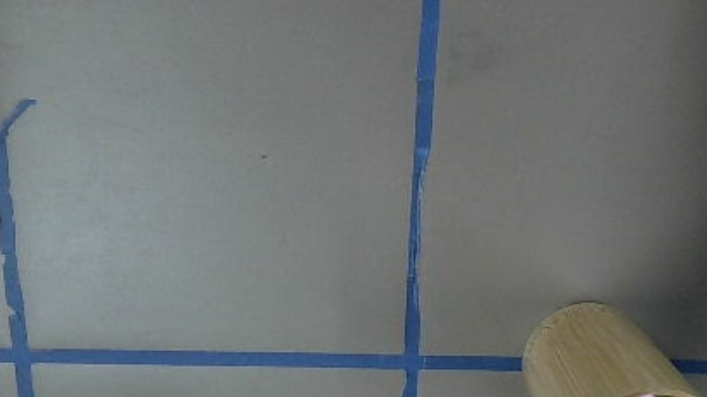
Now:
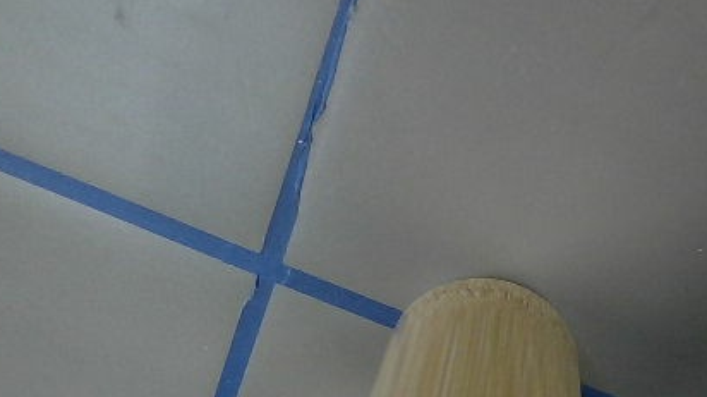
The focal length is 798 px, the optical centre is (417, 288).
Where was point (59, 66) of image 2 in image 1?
[251, 285]
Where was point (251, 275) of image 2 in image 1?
[401, 371]
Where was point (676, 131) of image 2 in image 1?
[625, 189]
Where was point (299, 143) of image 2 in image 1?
[410, 277]
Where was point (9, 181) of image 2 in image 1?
[231, 370]
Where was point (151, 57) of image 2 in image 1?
[308, 259]
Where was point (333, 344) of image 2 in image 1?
[467, 396]
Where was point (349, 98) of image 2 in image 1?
[433, 240]
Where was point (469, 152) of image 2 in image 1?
[513, 244]
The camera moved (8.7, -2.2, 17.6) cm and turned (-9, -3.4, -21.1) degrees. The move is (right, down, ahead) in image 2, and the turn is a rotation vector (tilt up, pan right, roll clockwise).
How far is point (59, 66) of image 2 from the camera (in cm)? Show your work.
Match in image 1: (251, 285)
Lens distortion: small
Corrected for the turn = (251, 285) rotated by (9, 3.4, 21.1) degrees = (332, 110)
Shift in x = 332 - 59 = 273 px
Pixels from centre = 332 - 417 = -85 px
Depth = (focal length · move right - pixels from centre · move ahead) / shift = (798 · 8.7 - (-85) · 17.6) / 273 = (6942.6 - (-1496)) / 273 = 8438.6 / 273 = 30.9 cm
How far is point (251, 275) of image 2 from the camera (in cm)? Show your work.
Match in image 1: (401, 371)
Lens distortion: small
Corrected for the turn = (401, 371) rotated by (9, 3.4, 21.1) degrees = (441, 245)
Shift in x = 441 - 251 = 190 px
Pixels from centre = 441 - 417 = 24 px
Depth = (focal length · move right - pixels from centre · move ahead) / shift = (798 · 8.7 - 24 · 17.6) / 190 = (6942.6 - 422.4) / 190 = 6520.2 / 190 = 34.3 cm
